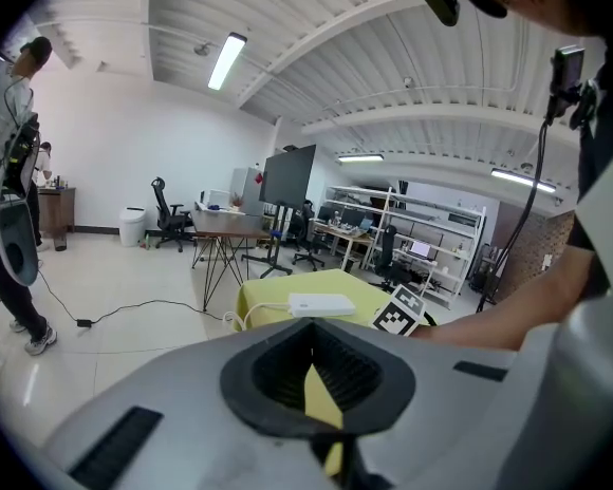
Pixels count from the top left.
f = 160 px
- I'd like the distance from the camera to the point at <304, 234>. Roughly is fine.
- It's 283 centimeters away.
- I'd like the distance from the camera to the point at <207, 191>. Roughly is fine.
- It's 262 centimeters away.
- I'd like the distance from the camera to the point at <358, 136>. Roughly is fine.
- It's 302 centimeters away.
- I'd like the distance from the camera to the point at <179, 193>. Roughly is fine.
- It's 233 centimeters away.
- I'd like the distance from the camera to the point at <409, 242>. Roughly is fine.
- It's 273 centimeters away.
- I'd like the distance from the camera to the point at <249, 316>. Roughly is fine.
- It's 50 centimeters away.
